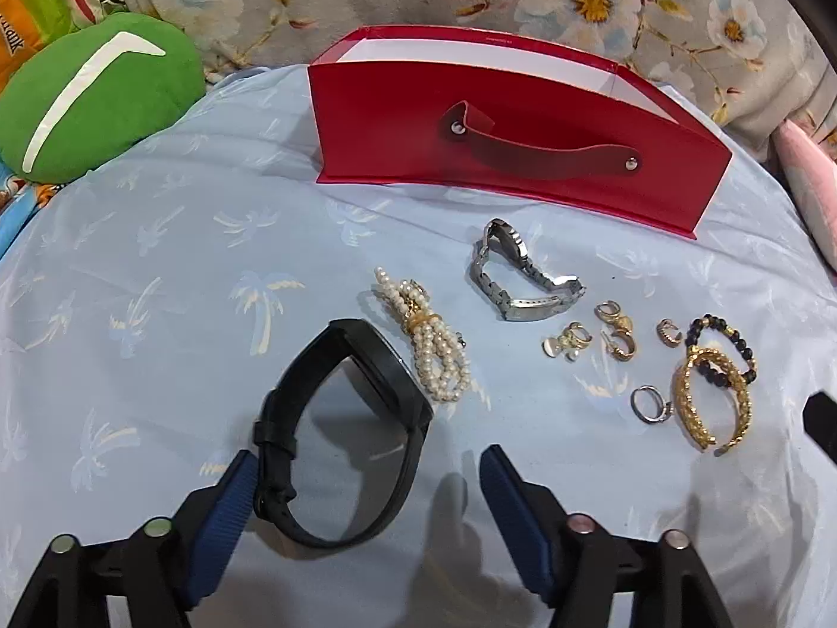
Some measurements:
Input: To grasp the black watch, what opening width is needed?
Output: 6.1 centimetres
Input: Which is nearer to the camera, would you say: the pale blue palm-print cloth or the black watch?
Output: The black watch
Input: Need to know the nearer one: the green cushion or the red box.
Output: The red box
